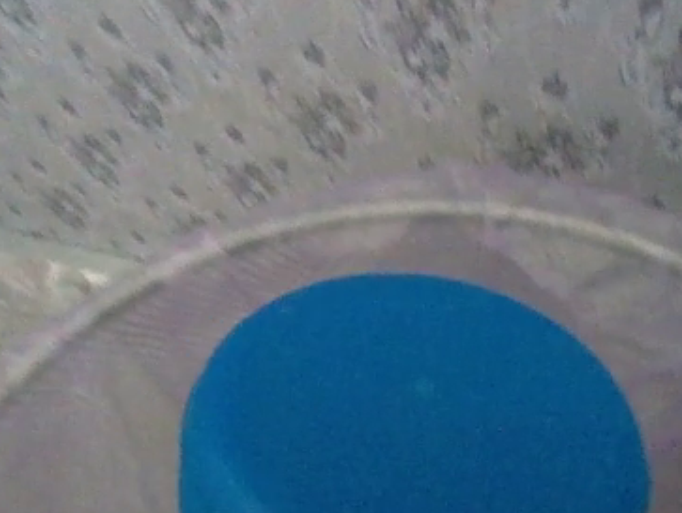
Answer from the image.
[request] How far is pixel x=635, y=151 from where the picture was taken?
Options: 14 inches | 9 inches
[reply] 14 inches
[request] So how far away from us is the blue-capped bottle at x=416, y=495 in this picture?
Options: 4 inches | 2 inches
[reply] 2 inches
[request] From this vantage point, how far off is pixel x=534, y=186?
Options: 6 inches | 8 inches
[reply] 8 inches
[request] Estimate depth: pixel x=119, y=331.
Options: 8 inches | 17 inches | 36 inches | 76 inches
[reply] 8 inches
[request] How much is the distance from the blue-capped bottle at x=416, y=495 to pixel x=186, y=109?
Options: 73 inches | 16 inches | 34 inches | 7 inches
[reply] 16 inches
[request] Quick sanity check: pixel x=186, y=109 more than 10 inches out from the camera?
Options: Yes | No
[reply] Yes
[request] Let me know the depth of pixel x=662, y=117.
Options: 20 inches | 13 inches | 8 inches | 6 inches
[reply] 13 inches
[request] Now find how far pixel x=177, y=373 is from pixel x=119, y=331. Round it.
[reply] 1 inch.
